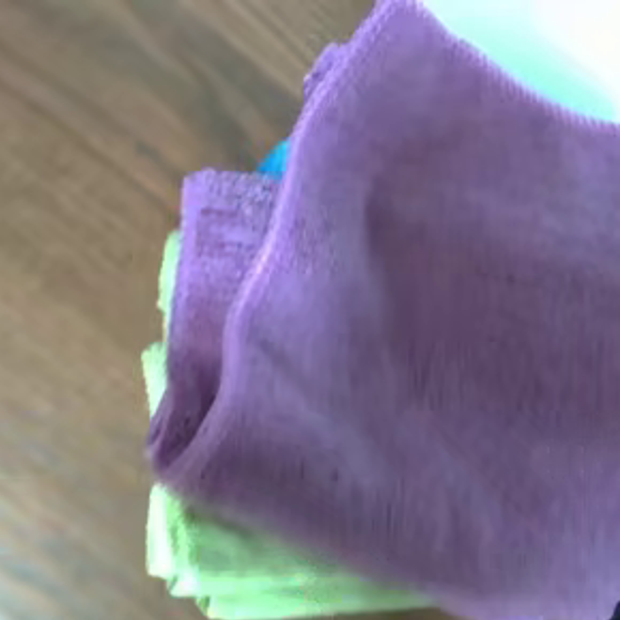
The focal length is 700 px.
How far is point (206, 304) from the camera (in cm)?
15.6
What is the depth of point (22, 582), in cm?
25.1
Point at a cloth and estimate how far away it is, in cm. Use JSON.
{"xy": [462, 321], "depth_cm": 16.7}
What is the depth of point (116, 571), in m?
0.26
